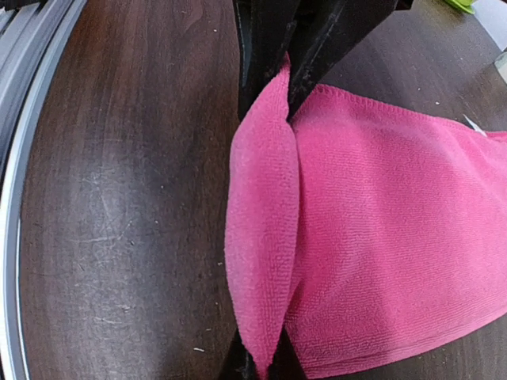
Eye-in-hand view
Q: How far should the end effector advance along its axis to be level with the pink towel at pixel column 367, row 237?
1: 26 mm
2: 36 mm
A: 2
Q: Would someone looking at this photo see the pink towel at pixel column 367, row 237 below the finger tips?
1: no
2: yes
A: 1
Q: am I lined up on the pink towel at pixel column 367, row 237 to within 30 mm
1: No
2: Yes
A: 1
